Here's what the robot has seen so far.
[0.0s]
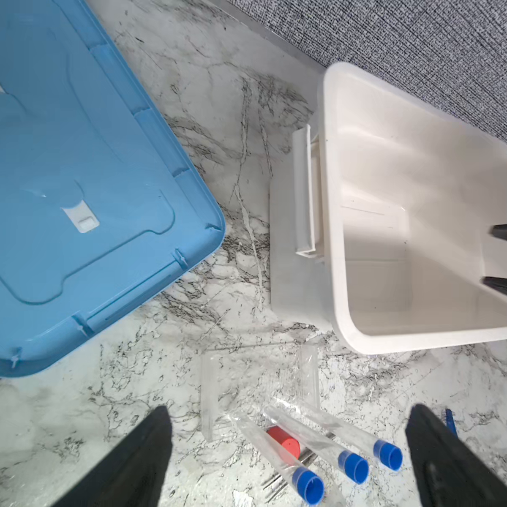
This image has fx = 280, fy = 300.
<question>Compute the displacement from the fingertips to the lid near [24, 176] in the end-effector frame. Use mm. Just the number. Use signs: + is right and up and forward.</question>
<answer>(-241, 35, 210)</answer>
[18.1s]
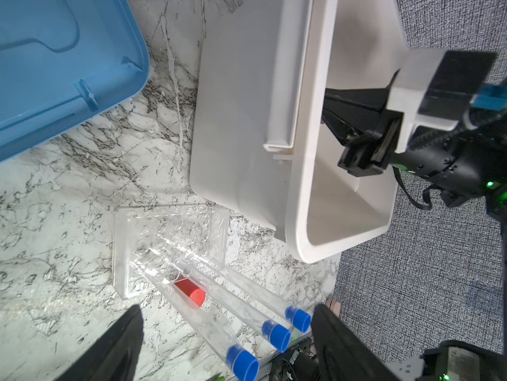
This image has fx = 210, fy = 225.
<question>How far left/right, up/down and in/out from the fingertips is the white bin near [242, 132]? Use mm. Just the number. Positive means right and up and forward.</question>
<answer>(17, 50, 131)</answer>
